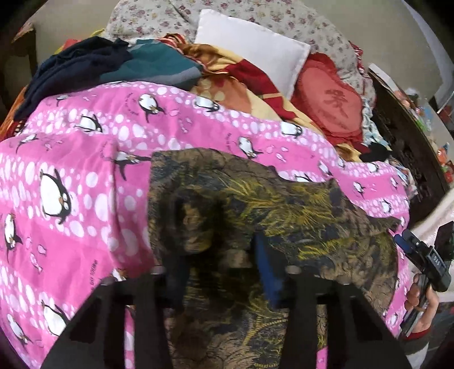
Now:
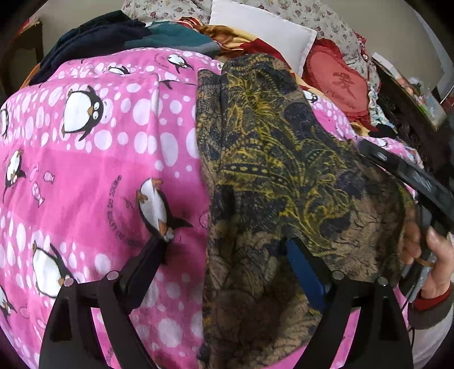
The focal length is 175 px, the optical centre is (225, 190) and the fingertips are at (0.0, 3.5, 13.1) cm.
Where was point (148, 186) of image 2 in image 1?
[117, 273]
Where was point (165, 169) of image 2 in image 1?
[128, 259]
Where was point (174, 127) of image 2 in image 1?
[130, 223]
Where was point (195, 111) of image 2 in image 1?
[147, 209]
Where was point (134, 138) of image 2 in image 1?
[100, 232]
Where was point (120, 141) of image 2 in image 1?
[90, 233]
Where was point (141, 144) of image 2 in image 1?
[106, 238]
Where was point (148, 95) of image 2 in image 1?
[105, 190]
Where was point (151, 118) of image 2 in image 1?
[109, 217]
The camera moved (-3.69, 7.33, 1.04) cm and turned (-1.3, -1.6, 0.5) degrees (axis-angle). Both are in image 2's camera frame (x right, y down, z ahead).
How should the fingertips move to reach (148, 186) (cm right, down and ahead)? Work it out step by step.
Match in image 1: (117, 273)
Lens distortion: too large to triangulate
Depth by eye ≈ 11.1 cm
Right of the camera ≈ -5.2 cm
Down from the camera ≈ -0.3 cm
Offset = (right, down, depth) - fingertips = (-5.2, -0.3, 11.1) - (0.0, 3.5, 13.1) = (-5.2, -3.8, -2.0) cm
Between the fingers? no
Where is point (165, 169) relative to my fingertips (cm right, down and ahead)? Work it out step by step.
Match in image 1: (128, 259)
Lens distortion: too large to triangulate
Depth by eye ≈ 11.7 cm
Right of the camera ≈ -4.2 cm
Down from the camera ≈ -1.5 cm
Offset = (right, down, depth) - fingertips = (-4.2, -1.5, 11.7) - (0.0, 3.5, 13.1) = (-4.2, -5.0, -1.4) cm
Between the fingers? no
